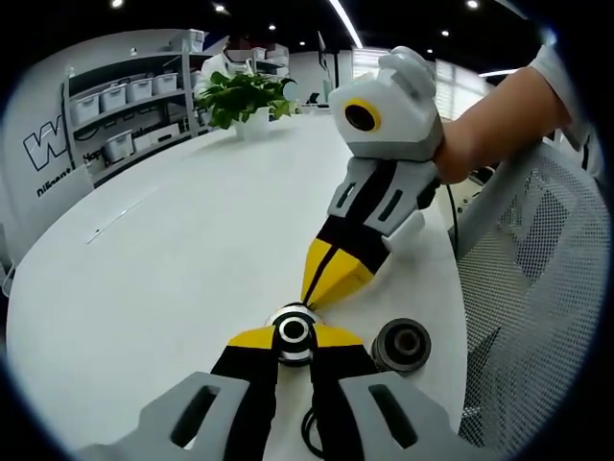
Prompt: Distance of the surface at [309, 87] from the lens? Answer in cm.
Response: 395.9

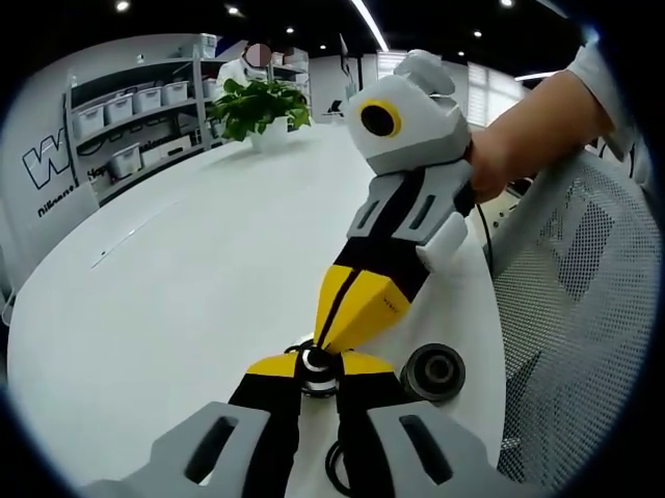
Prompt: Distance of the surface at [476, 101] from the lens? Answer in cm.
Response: 325.2

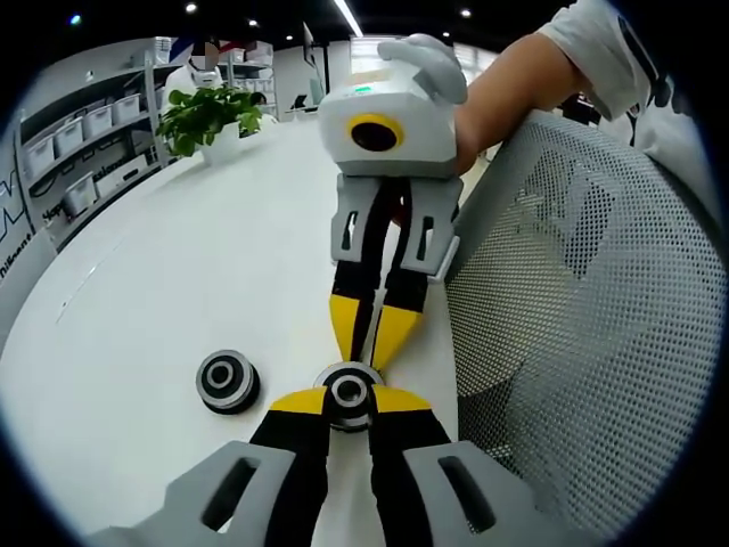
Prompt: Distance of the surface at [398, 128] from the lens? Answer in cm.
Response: 8.9

